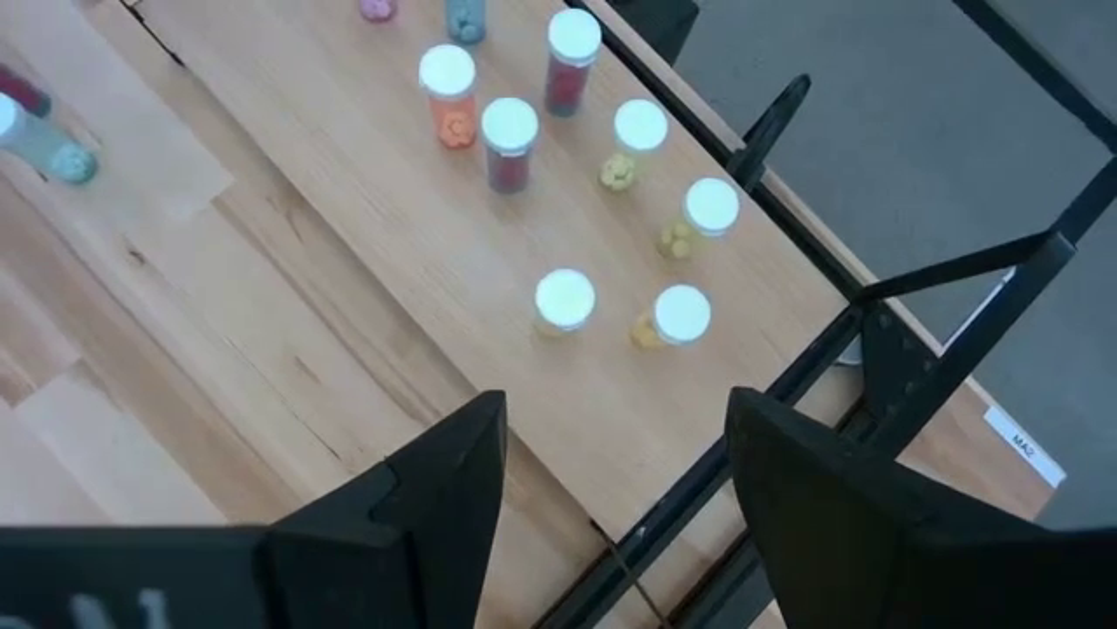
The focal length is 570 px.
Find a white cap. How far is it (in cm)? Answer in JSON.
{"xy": [447, 69], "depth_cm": 26.6}
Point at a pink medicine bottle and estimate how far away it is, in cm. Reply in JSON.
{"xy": [576, 28], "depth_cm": 27.6}
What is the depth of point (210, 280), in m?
0.341
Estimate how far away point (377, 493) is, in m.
0.066
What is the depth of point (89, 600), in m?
0.037
